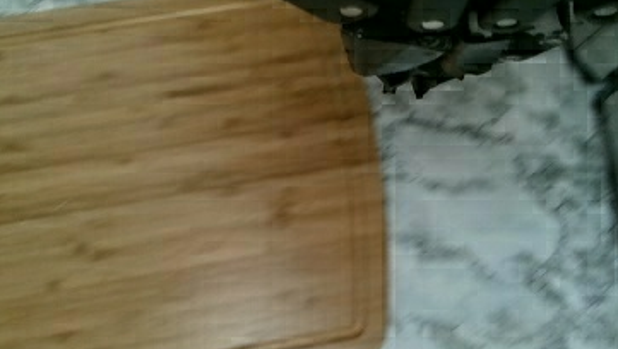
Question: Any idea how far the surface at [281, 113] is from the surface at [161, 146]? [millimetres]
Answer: roughly 92mm

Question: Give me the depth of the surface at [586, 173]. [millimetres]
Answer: roughly 415mm

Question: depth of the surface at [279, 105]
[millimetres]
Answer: roughly 401mm

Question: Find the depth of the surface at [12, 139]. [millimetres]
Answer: roughly 391mm

